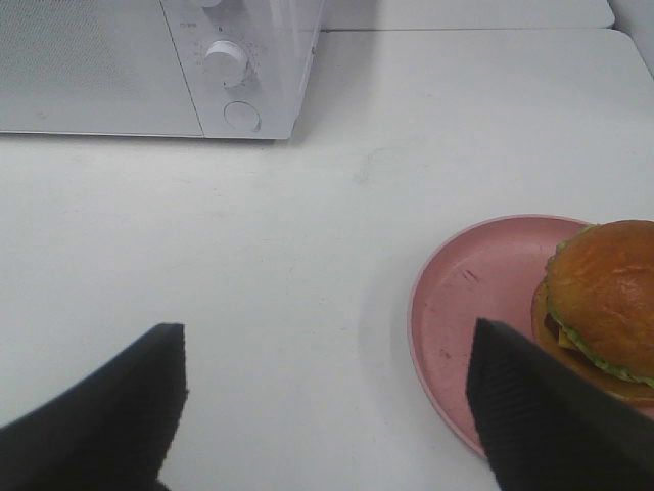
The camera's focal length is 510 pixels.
In which lateral direction, left or right, does the burger @ (605, 297) sit relative to the gripper? Right
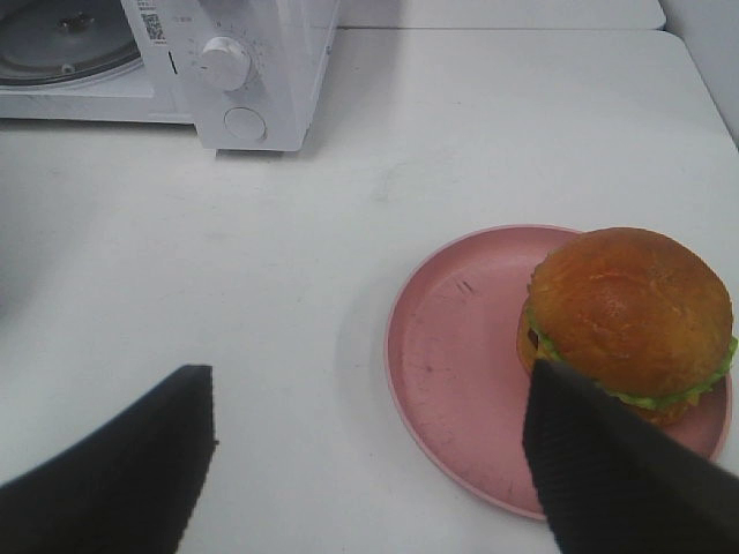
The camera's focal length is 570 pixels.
In which lateral direction, left or right, does the burger sit relative to the gripper? Right
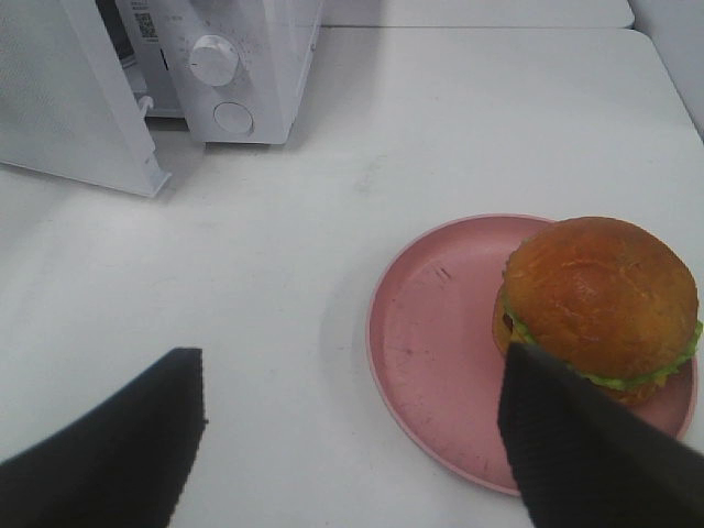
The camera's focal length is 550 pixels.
In which lateral direction, left or right, does the pink plate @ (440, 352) sit relative to the gripper? Right
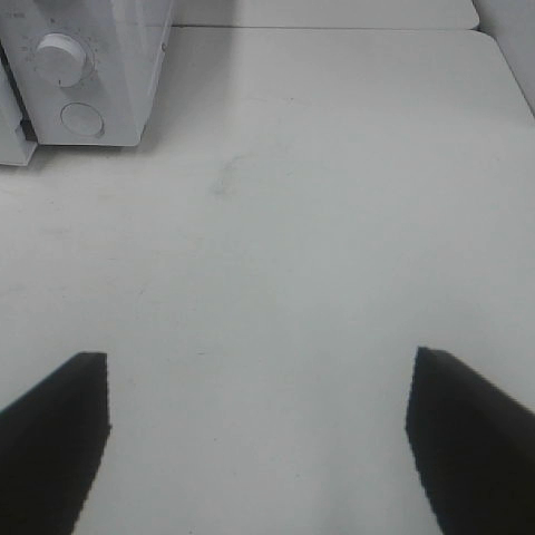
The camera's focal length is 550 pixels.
In which lateral direction, left or right, does the microwave @ (115, 55) sit relative to the gripper? Left
